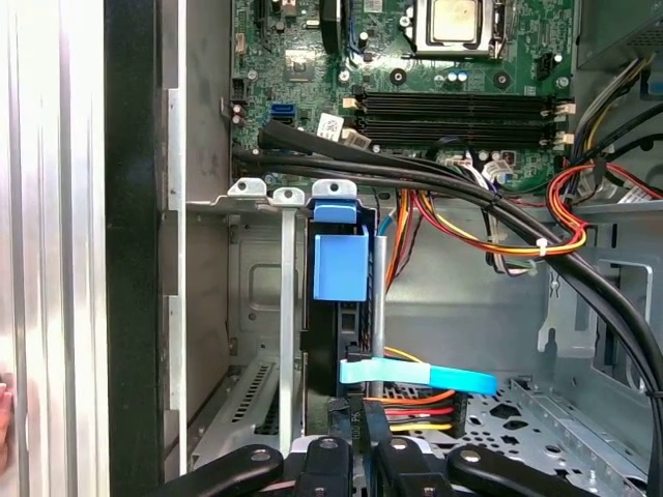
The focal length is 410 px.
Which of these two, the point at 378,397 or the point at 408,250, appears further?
the point at 408,250

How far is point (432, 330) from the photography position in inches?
12.71

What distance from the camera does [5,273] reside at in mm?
323

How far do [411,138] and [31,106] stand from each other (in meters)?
0.293

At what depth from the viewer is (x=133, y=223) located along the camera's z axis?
0.475 ft

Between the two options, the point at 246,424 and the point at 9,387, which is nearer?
the point at 246,424

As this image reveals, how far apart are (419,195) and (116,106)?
0.542 feet

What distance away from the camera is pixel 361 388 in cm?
17.3

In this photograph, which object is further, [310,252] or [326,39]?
[326,39]

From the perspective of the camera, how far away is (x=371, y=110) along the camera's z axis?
289 millimetres

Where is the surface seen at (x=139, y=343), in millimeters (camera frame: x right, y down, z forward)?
(-70, 33, 148)

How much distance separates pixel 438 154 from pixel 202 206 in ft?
0.602

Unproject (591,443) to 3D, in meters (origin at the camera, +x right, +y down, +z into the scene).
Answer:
(0.144, 0.106, 0.225)

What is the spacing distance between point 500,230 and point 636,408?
12.4 centimetres

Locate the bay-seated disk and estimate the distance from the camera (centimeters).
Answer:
(340, 266), 16.3 centimeters

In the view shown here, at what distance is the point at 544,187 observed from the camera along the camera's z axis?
29.8 cm

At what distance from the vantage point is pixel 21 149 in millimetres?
316

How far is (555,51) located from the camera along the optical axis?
0.965 ft
